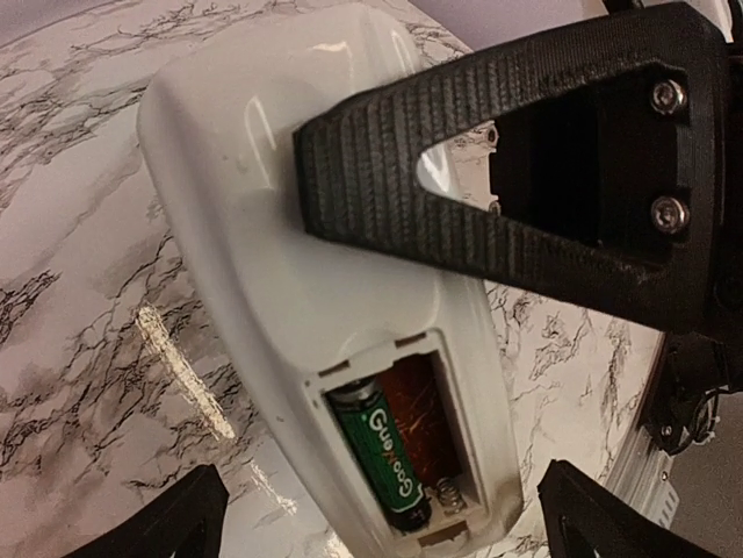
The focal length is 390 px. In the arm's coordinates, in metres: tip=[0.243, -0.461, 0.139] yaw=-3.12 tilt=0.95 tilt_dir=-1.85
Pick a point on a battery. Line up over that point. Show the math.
Battery: at (360, 403)
Going straight down, the gripper lands at: (382, 491)
Gap right in the image ≈ -0.018 m
Gap up in the image ≈ 0.017 m
Image right, in the arm's axes = (cos(yaw), sin(yaw)) = (cos(-3.12), sin(-3.12)) = (-1.000, -0.022)
Image up, in the arm's axes = (-sin(yaw), cos(yaw)) = (0.022, -1.000)
Move = gap right × image right + gap up × image up = -0.018 × (-1.000, -0.022) + 0.017 × (0.022, -1.000) = (0.018, -0.017) m
New position = tip + move = (0.243, -0.461) + (0.018, -0.017) = (0.261, -0.478) m
Distance to move = √(0.018² + (-0.017)²) = 0.025 m
Lined up before the move (within 0.02 m)? 0.025 ≥ 0.02, so no
